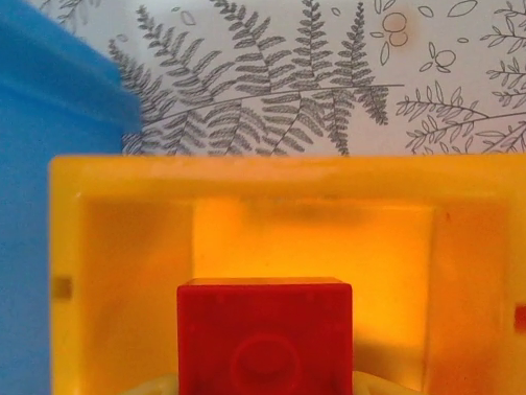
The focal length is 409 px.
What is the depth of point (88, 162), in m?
0.103
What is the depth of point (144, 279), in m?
0.136
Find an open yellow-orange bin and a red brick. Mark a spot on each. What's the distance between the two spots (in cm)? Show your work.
Open yellow-orange bin: at (485, 196), depth ≈ 8.5 cm
Red brick: at (264, 380), depth ≈ 7.5 cm
Gap across the image ≈ 5.8 cm
Depth gap = 8.5 − 7.5 = 1.0 cm
Distance = √(gap across the image² + depth gap²) = √(5.8² + 1.0²) = 5.9 cm
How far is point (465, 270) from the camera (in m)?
0.112
